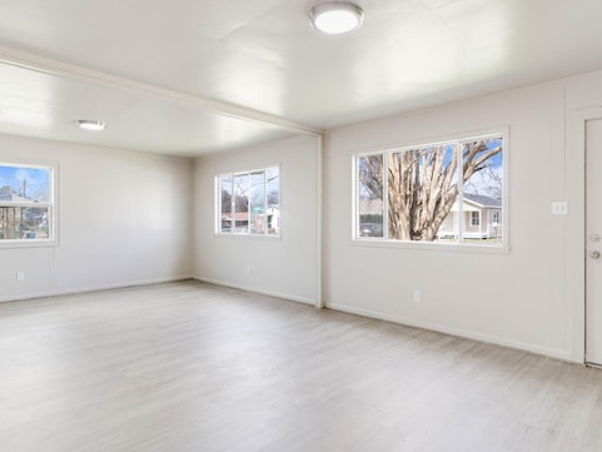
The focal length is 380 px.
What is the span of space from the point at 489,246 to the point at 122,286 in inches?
245

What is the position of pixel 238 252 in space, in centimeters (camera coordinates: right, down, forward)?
(-113, 48, 708)

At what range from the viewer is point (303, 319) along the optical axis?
191 inches

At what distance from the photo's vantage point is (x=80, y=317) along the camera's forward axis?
5.04 m

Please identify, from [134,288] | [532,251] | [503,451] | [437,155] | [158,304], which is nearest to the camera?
[503,451]

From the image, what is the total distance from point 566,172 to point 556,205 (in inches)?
12.2

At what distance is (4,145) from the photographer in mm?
5974

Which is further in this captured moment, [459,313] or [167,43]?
[459,313]

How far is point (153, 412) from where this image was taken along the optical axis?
2570 millimetres

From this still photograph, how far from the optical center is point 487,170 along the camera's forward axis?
13.0ft

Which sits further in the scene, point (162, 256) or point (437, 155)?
point (162, 256)

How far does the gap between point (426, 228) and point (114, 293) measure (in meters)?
5.18

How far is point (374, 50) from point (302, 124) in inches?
91.7

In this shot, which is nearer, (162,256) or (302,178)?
(302,178)

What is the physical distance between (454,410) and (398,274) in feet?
7.28

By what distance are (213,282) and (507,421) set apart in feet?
19.9

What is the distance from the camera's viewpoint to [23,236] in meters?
6.26

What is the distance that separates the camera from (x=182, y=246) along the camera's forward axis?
317 inches

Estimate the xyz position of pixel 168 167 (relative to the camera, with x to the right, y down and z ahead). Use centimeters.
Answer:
(-263, -117, 778)

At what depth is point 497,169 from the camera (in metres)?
3.88

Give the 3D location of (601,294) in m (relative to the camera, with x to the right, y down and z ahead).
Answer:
(2.58, 0.59, 3.18)

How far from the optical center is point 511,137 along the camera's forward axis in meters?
3.68

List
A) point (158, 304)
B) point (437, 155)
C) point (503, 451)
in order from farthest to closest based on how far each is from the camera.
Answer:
point (158, 304)
point (437, 155)
point (503, 451)
